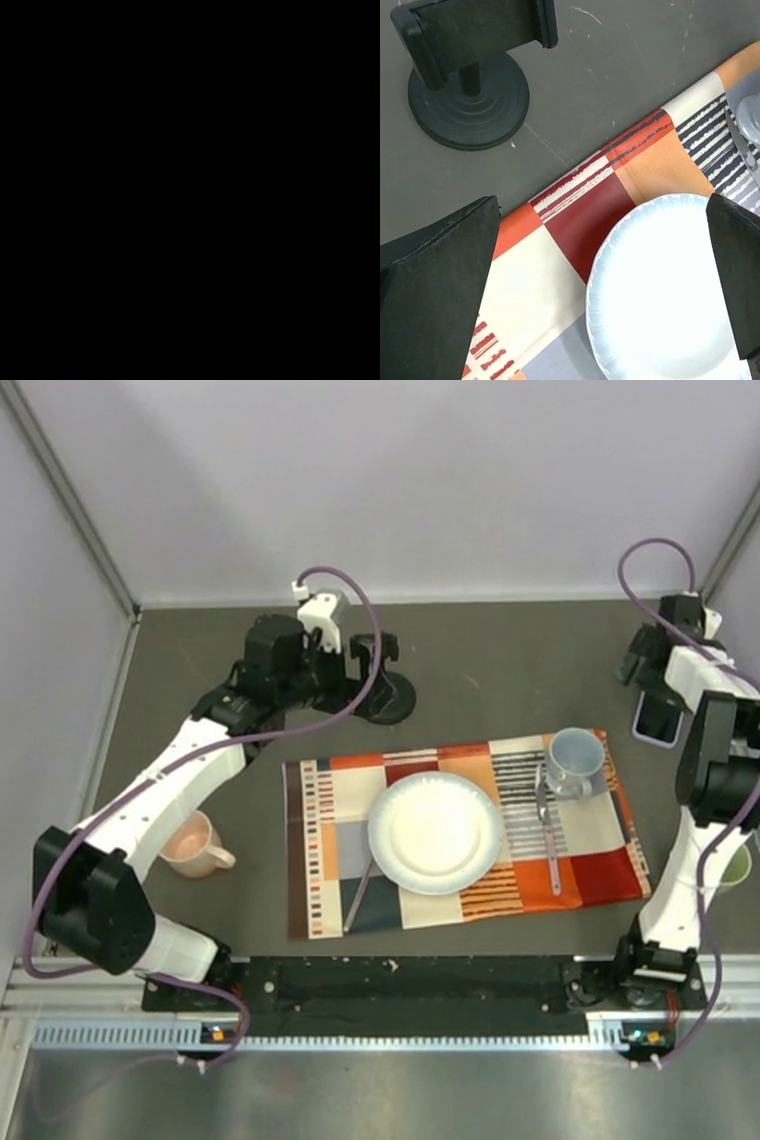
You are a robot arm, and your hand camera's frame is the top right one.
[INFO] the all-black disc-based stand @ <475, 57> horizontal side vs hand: left
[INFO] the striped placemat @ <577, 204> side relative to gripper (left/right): left
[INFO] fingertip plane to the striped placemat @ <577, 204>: 4.6 inches
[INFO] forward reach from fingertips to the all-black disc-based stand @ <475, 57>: 3.0 inches
